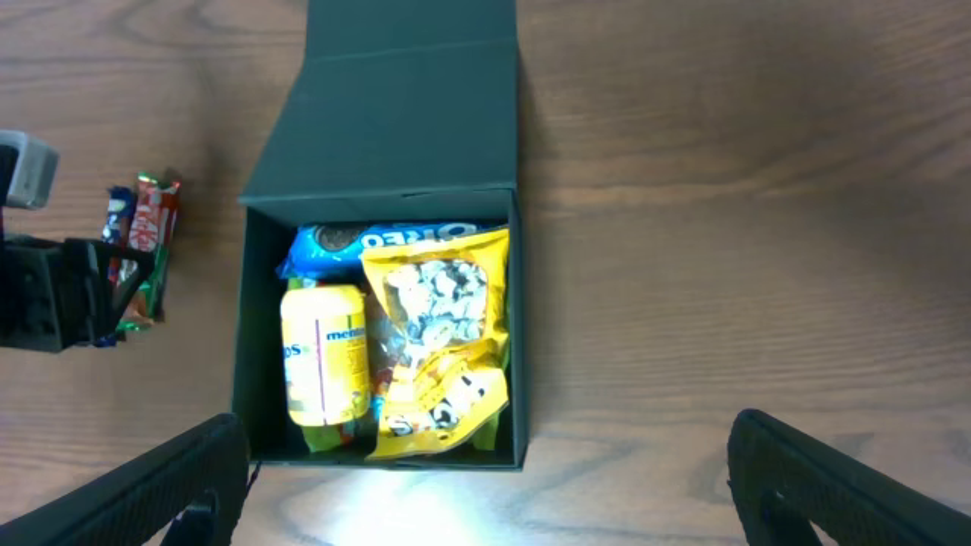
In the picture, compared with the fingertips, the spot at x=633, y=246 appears higher.
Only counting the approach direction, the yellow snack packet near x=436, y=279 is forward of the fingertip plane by 9 inches.
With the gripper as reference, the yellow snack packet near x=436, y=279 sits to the left.
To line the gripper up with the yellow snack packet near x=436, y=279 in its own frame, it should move 1 inch left and 3 inches down.
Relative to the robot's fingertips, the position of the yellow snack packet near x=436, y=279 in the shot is higher.
